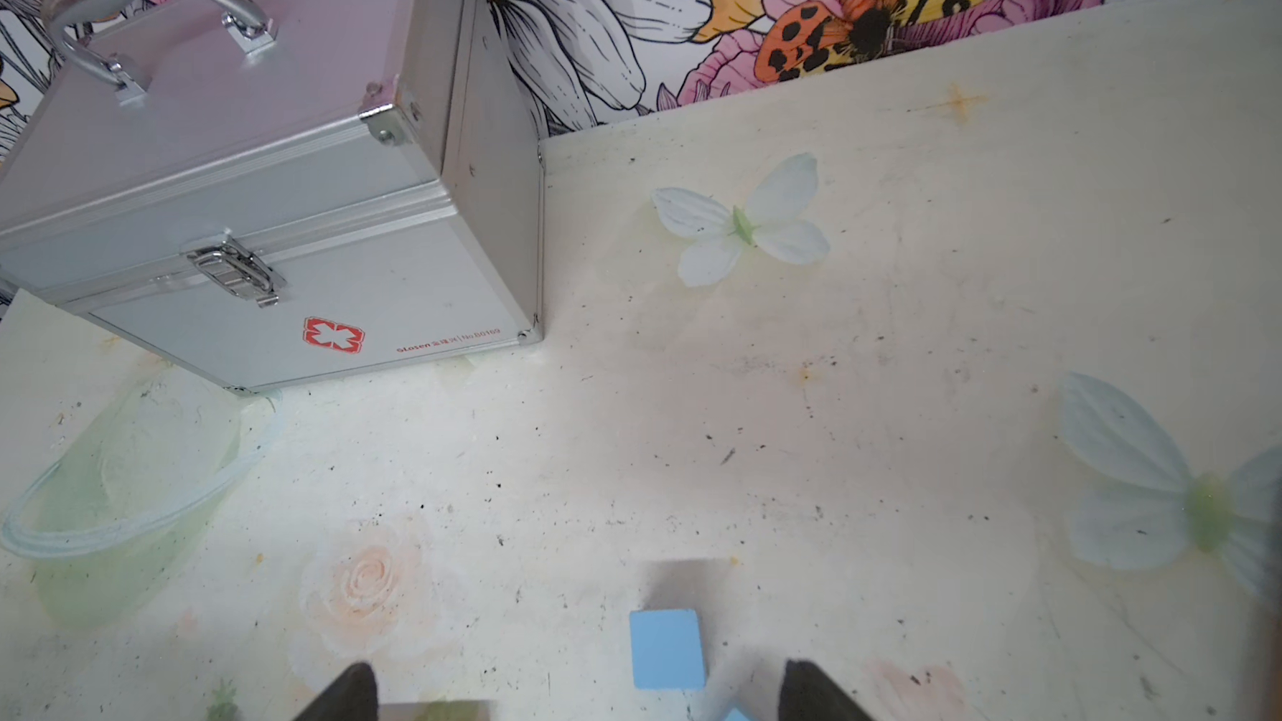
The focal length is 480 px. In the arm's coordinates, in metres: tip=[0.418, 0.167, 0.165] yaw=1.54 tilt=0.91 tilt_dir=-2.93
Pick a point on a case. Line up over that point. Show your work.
Case: pixel (239, 183)
Spot straight below the gripper: (660, 663)
Offset right in the image ≈ -0.148 m
Offset up in the image ≈ 0.175 m
Image right, in the arm's axes = (cos(yaw), sin(yaw)) = (cos(1.54), sin(1.54)) = (0.031, 1.000)
Image up, in the arm's axes = (-sin(yaw), cos(yaw)) = (-1.000, 0.031)
Move = offset right × image right + offset up × image up = -0.148 × (0.031, 1.000) + 0.175 × (-1.000, 0.031) = (-0.180, -0.143) m
Target = tip + move = (0.418, 0.167) + (-0.180, -0.143) = (0.238, 0.024) m
Length of the move = √((-0.180)² + (-0.143)²) = 0.230 m
Lined up to begin with (within 0.02 m)? 0.230 ≥ 0.02, so no
